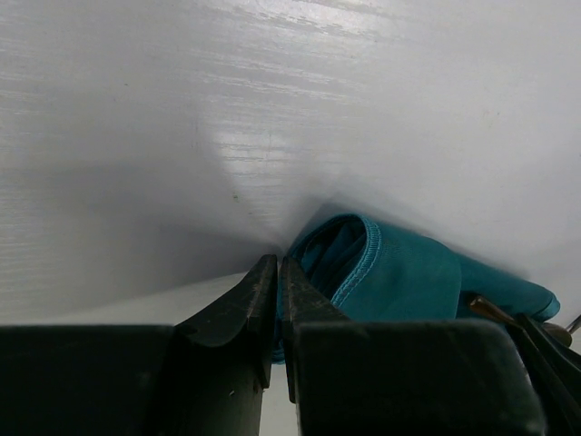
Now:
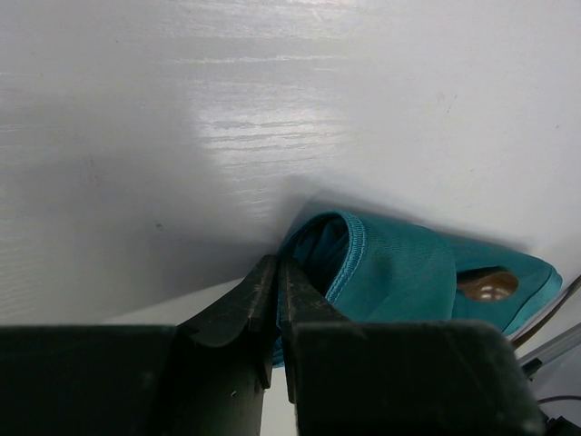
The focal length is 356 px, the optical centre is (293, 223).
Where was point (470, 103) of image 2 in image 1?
[508, 122]
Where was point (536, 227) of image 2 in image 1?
[549, 253]
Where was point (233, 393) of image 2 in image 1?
on the gripper
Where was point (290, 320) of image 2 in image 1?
on the gripper
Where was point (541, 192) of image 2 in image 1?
[558, 218]
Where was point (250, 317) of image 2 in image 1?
on the gripper
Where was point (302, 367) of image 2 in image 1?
on the gripper
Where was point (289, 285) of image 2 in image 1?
on the gripper
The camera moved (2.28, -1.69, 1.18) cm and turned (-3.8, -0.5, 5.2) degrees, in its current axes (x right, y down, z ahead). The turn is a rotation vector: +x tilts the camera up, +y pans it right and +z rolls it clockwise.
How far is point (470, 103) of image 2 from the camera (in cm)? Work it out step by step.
Match in image 1: (508, 122)
Lens distortion: small
With the camera's turn undone = (508, 122) rotated by (3.8, 0.5, -5.2) degrees = (506, 75)
Disparity in x = 506 - 470 = 36 px
Pixels from centre = 506 - 293 = 213 px
Depth = (focal length * move right - pixels from centre * move ahead) / disparity = (356 * 2.28 - 213 * 1.18) / 36 = (811.68 - 251.34) / 36 = 560.34 / 36 = 15.6 cm
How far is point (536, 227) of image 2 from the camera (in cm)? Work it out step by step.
Match in image 1: (549, 253)
Lens distortion: small
With the camera's turn undone = (549, 253) rotated by (3.8, 0.5, -5.2) degrees = (554, 206)
Disparity in y = 206 - 227 = -21 px
Pixels from centre = 206 - 223 = -17 px
Depth = (focal length * move down - pixels from centre * move ahead) / disparity = (356 * (-1.69) - (-17) * 1.18) / (-21) = (-601.64 - (-20.06)) / (-21) = -581.58 / (-21) = 27.7 cm
